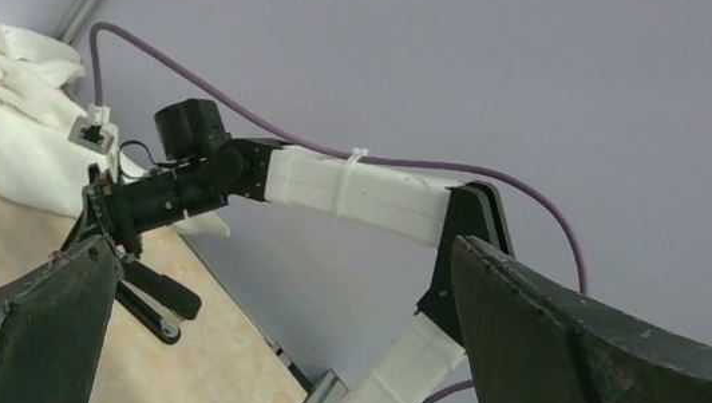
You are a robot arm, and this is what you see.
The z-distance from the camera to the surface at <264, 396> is 79.7 centimetres.
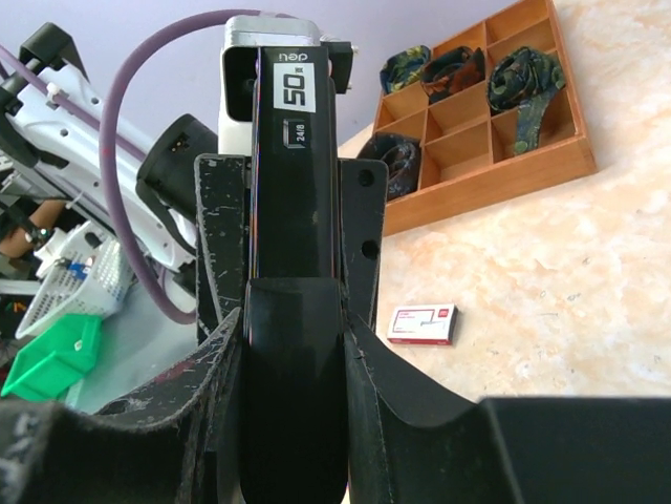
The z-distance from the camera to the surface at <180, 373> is 8.9 centimetres.
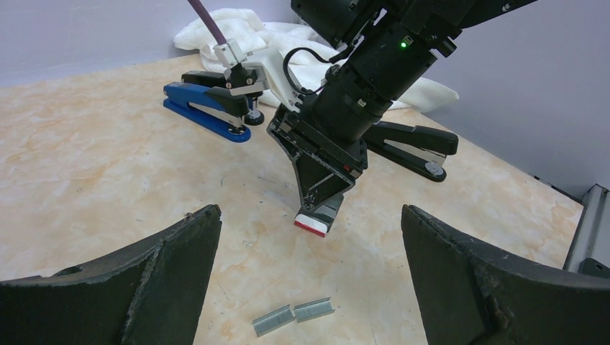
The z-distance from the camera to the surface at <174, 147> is 42.1 centimetres.
